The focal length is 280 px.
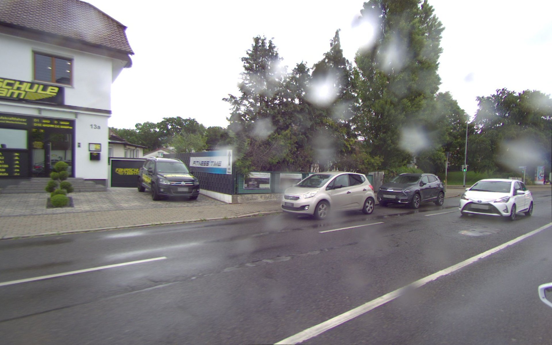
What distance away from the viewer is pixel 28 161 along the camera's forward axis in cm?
1235

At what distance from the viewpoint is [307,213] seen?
31.6ft

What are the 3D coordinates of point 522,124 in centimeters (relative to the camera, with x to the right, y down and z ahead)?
(4468, -874, 5184)

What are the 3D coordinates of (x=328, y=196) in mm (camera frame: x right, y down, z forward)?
(1728, 716, 9710)

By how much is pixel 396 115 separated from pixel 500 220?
9.66 m

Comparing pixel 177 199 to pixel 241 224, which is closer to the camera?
pixel 177 199

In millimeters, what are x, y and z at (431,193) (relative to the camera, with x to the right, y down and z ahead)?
(7825, 936, 14456)

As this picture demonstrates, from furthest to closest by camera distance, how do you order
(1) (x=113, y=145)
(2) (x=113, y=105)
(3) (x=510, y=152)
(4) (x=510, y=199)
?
(3) (x=510, y=152)
(1) (x=113, y=145)
(2) (x=113, y=105)
(4) (x=510, y=199)

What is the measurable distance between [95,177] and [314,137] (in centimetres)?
1153

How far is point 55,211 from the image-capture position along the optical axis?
27.2ft

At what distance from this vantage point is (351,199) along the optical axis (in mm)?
10542

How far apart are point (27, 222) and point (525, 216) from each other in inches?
621

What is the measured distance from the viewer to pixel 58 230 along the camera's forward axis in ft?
22.0

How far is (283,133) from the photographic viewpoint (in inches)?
525

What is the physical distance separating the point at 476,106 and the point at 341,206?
189 feet

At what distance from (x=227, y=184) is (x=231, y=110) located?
3599 millimetres

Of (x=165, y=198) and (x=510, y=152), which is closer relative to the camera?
(x=165, y=198)

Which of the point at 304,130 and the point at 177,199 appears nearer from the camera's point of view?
the point at 177,199

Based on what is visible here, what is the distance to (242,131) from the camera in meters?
13.3

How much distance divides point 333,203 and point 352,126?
40.5 ft

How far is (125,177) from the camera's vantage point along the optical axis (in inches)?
830

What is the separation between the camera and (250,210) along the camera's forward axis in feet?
33.5

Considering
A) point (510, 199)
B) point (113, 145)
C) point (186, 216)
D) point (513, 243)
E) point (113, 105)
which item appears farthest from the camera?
point (113, 145)
